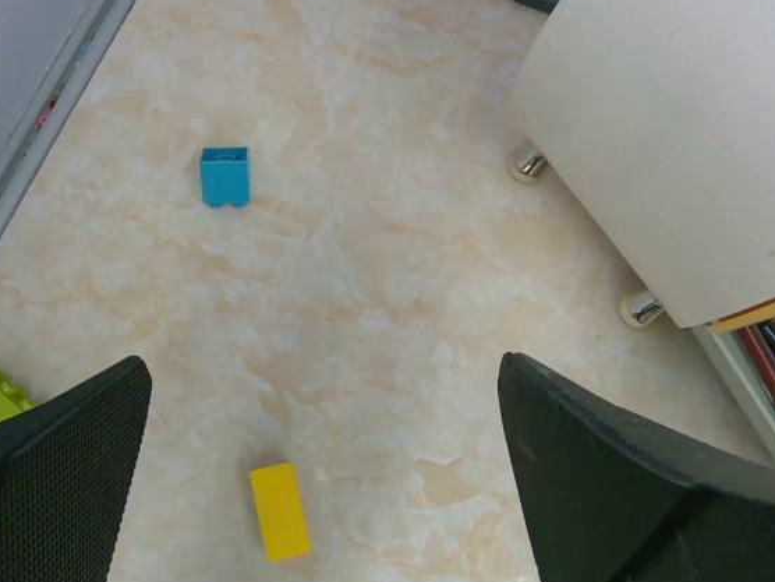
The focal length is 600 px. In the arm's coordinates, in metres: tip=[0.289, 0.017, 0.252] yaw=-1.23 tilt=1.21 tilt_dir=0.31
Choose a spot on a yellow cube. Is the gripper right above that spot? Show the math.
Yellow cube: pixel (275, 479)
Where the gripper would land: (293, 448)
Gap right in the image ~ -0.010 m
Gap up in the image ~ -0.020 m
Image right, in the arm's axes = (cos(yaw), sin(yaw)) = (cos(-1.23), sin(-1.23)) = (0.334, -0.942)
Image up, in the arm's axes = (-sin(yaw), cos(yaw)) = (0.942, 0.334)
Move = gap right * image right + gap up * image up = -0.010 * (0.334, -0.942) + (-0.020) * (0.942, 0.334) = (-0.022, 0.003) m
Goal = tip + move = (0.289, 0.017) + (-0.022, 0.003) = (0.267, 0.020) m
Distance to move = sqrt((-0.022)**2 + 0.003**2) = 0.022 m
Lined up (within 0.02 m)? 0.022 >= 0.02, so no
